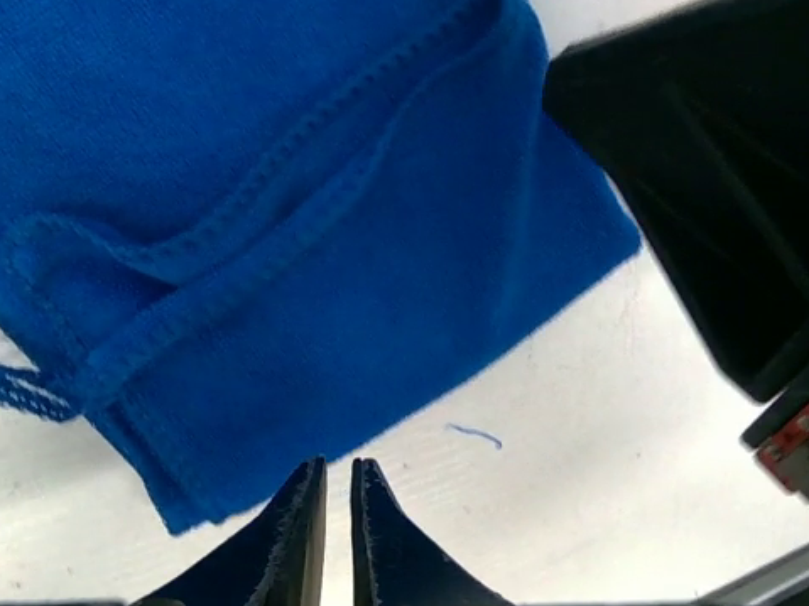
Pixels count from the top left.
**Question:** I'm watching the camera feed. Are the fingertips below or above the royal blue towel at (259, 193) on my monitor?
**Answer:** below

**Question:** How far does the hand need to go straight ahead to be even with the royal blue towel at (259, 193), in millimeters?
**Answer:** 50

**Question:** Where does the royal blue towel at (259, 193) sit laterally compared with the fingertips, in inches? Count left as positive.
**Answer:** 0.7

